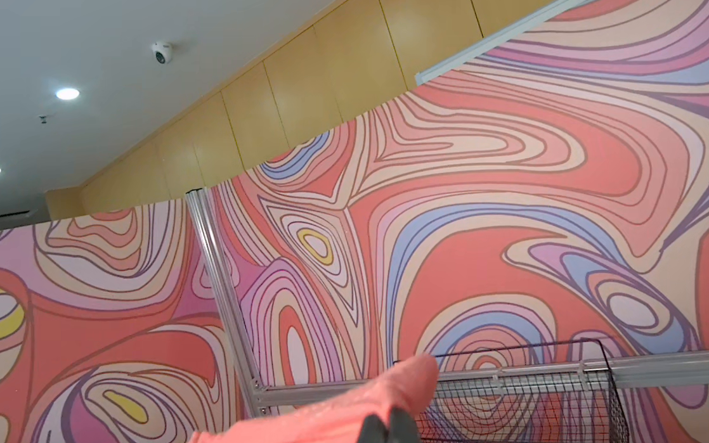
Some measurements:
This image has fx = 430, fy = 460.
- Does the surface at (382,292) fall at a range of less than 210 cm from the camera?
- Yep.
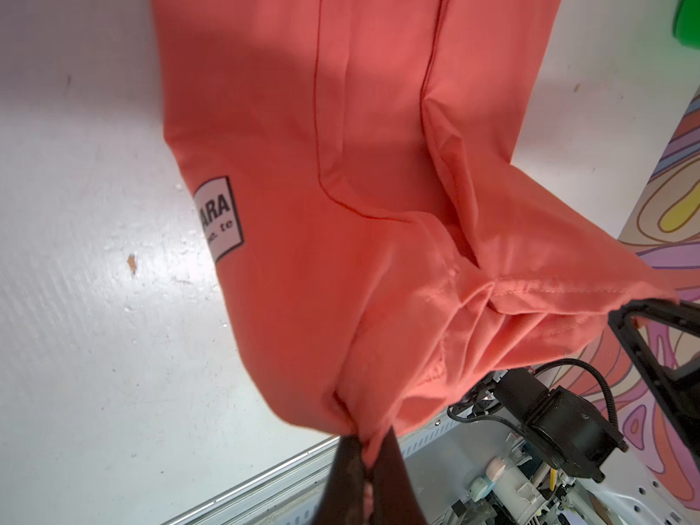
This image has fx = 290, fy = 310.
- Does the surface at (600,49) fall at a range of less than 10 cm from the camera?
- Nope.
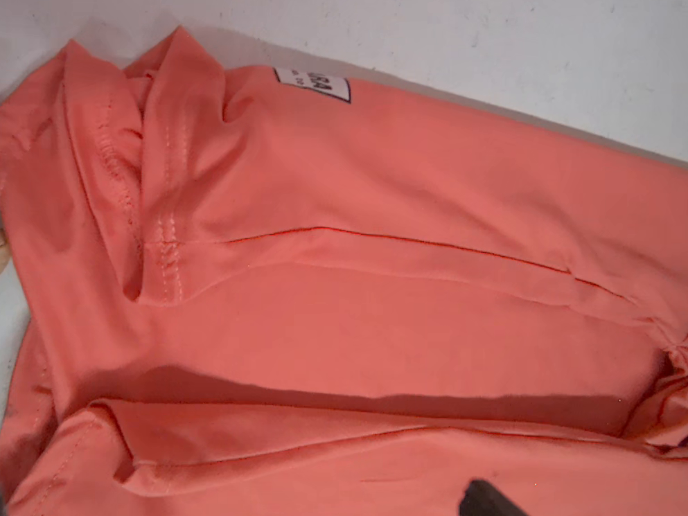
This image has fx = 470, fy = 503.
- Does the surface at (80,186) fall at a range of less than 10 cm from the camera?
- Nope.
